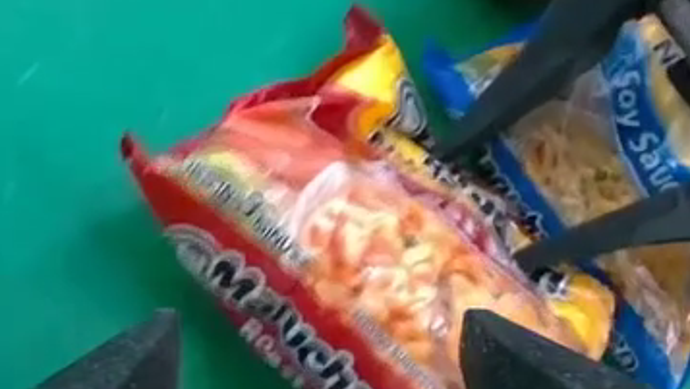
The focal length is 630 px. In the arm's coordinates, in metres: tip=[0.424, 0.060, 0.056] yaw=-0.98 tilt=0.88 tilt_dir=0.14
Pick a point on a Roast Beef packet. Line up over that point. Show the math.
Roast Beef packet: pixel (387, 291)
Spot straight below the gripper: (208, 384)
Offset right in the picture ≈ 0.028 m
Offset up in the picture ≈ 0.016 m
Picture right, in the arm's axes = (cos(yaw), sin(yaw)) = (cos(-0.98), sin(-0.98)) = (0.557, -0.830)
Picture up, in the arm's axes = (-sin(yaw), cos(yaw)) = (0.830, 0.557)
Move = offset right · picture right + offset up · picture up = 0.028 · (0.557, -0.830) + 0.016 · (0.830, 0.557) = (0.029, -0.014) m
Target = tip + move = (0.424, 0.060) + (0.029, -0.014) = (0.453, 0.046) m
Distance to move = √(0.029² + (-0.014)²) = 0.032 m
Lined up already (within 0.02 m)? 0.032 ≥ 0.02, so no
